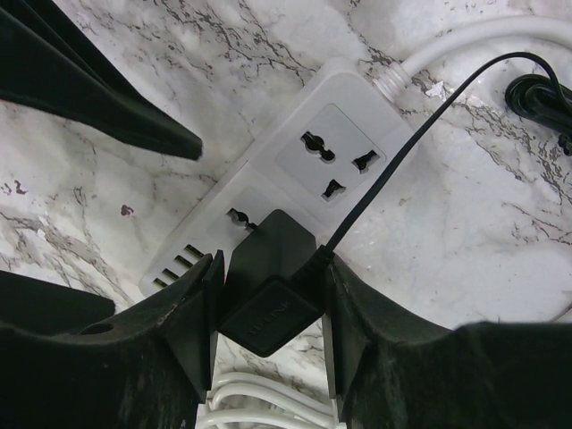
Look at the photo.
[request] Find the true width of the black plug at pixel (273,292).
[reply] 2.0 inches
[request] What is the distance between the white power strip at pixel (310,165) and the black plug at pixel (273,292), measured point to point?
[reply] 2.3 inches
